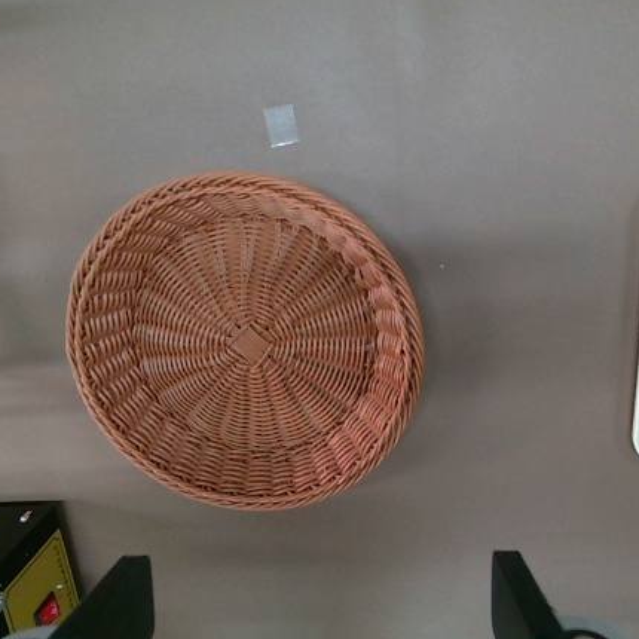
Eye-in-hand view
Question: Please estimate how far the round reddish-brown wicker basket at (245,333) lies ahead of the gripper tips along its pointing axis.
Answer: Roughly 35.7 centimetres.

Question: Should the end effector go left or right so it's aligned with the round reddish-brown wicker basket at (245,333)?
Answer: It's left for the round reddish-brown wicker basket at (245,333).

